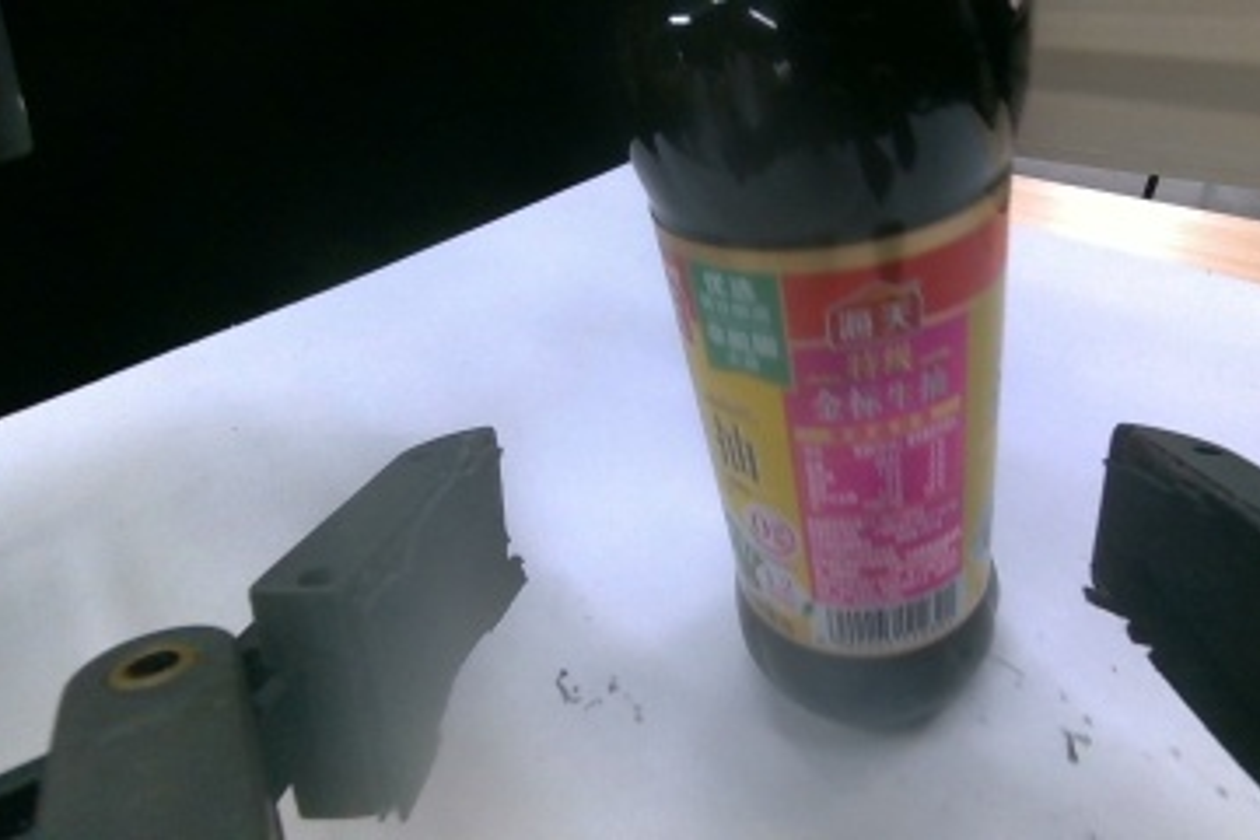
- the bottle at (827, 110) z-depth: 10 centimetres
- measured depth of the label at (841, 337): 12 centimetres
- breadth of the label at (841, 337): 5 centimetres
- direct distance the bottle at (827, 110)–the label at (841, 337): 4 centimetres
